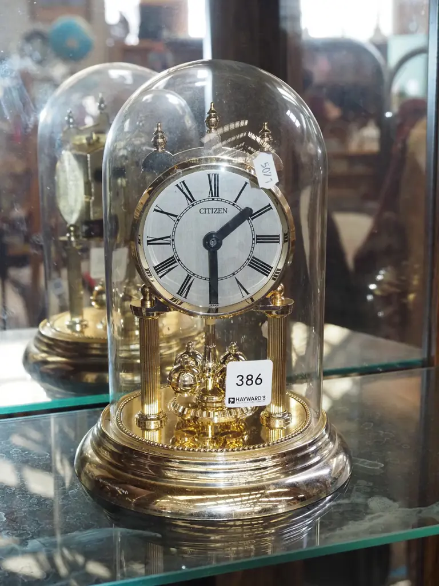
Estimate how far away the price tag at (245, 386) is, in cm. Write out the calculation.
Opposite edges: (248, 360), (248, 407)
True size: about 2.4 cm
Size in pixels = 407 - 360 = 47 px
Focal length: about 950 px
Distance from the camera = focal length * true size / size in pixels = 950 * 2.4 / 47 = 48.5 cm
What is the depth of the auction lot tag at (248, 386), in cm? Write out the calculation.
Opposite edges: (248, 360), (248, 407)
True size: about 2.4 cm
Size in pixels = 407 - 360 = 47 px
Distance from the camera = focal length * true size / size in pixels = 950 * 2.4 / 47 = 48.5 cm
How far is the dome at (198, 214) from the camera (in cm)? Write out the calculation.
Opposite edges: (167, 69), (165, 384)
True size: about 17.6 cm
Size in pixels = sqrt((167 - 165)^2 + (384 - 69)^2) = 315 px
Distance from the camera = focal length * true size / size in pixels = 950 * 17.6 / 315 = 53.1 cm
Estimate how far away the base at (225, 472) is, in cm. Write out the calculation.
Opposite edges: (74, 457), (349, 455)
True size: about 16.1 cm
Size in pixels = sqrt((349 - 74)^2 + (457 - 455)^2) = 275 px
Distance from the camera = focal length * true size / size in pixels = 950 * 16.1 / 275 = 55.6 cm
